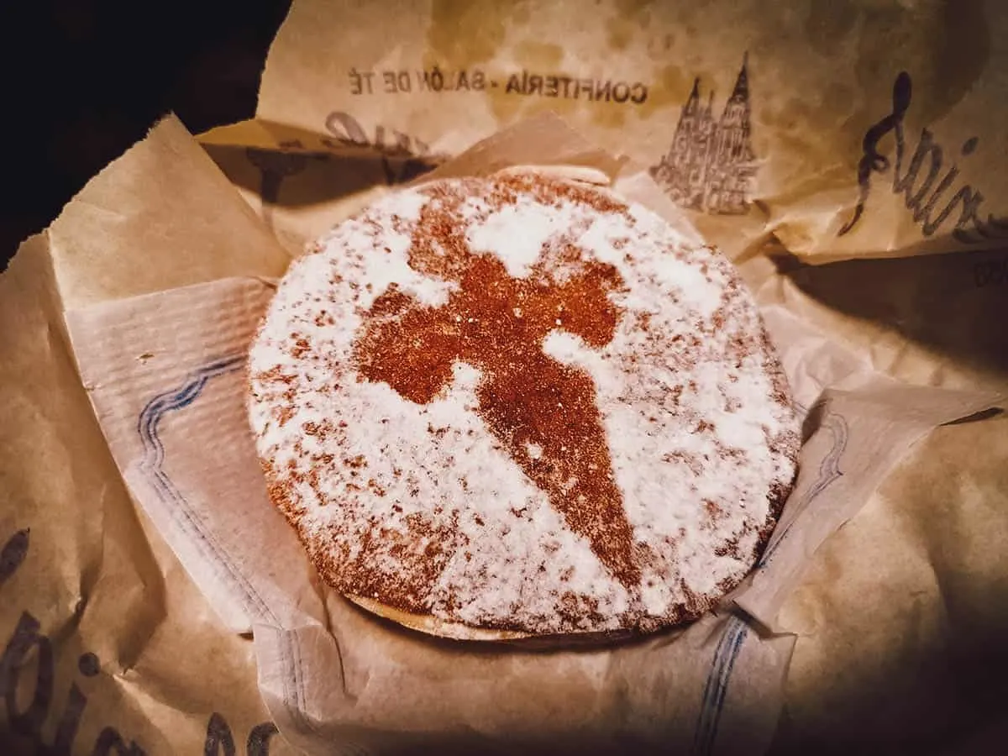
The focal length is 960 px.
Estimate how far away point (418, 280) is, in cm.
19.8
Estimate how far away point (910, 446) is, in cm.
18.2
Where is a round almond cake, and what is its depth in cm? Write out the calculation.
Position in the image: (522, 410)
Edges: (252, 349), (792, 475)
Span in the image = sqrt((792 - 252)^2 + (475 - 349)^2) = 555 px
Real span: about 10.8 cm
Depth = focal length * real span / span in the image = 960 * 10.8 / 555 = 18.7 cm
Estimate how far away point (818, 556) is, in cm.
18.0
